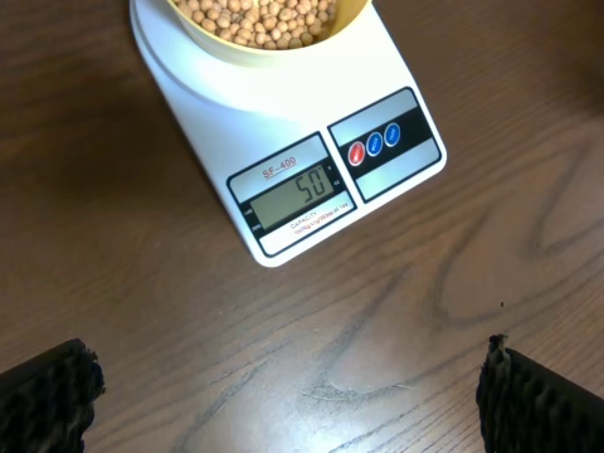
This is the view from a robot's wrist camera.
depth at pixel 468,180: 30.2 centimeters
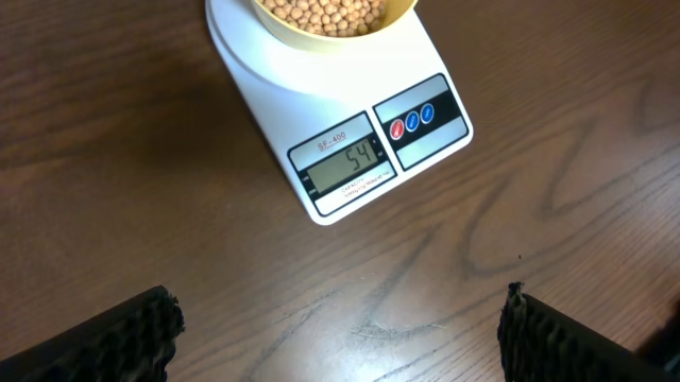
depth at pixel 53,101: 23.5 centimeters
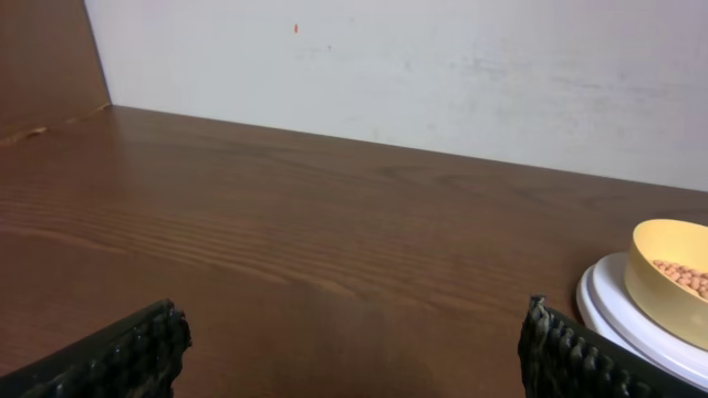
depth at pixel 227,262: 33.5 centimeters
